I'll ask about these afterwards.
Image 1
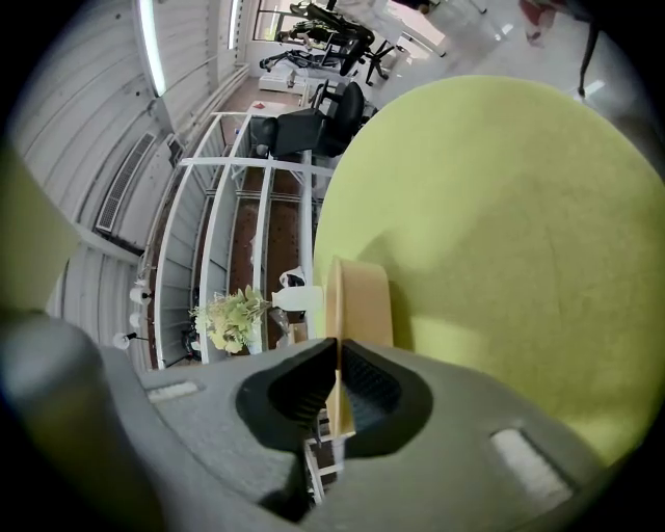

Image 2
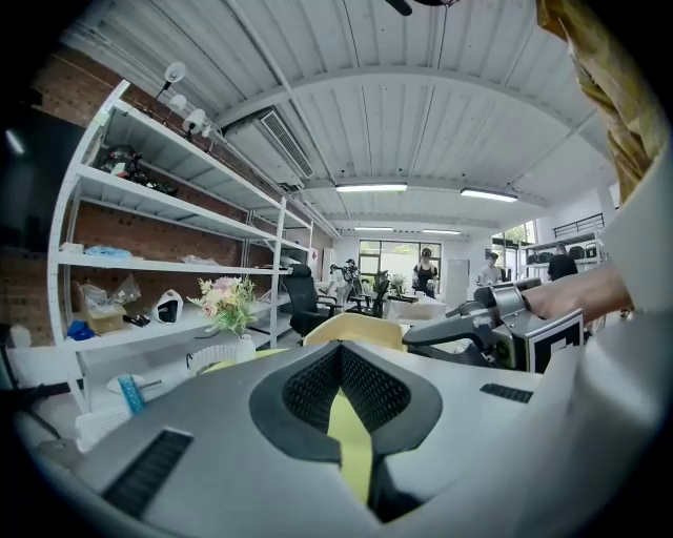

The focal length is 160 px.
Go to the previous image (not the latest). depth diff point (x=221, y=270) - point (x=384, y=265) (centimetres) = 134
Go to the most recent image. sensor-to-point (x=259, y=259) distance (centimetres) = 258
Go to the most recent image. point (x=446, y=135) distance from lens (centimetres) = 162
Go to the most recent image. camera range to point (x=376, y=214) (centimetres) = 509
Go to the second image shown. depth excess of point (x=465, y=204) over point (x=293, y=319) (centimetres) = 176
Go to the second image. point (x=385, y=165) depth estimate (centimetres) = 258
